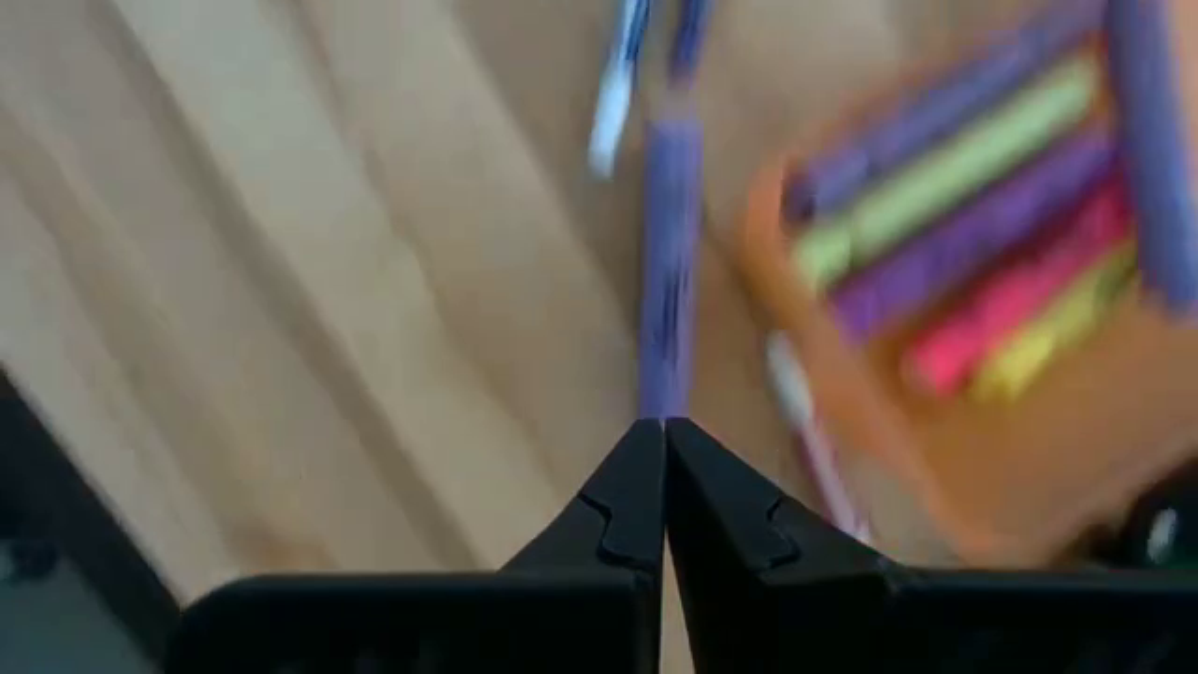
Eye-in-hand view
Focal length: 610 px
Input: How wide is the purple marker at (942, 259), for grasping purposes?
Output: about 2.1 centimeters
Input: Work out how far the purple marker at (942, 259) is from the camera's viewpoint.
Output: about 21.7 centimeters
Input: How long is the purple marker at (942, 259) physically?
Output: about 11.9 centimeters
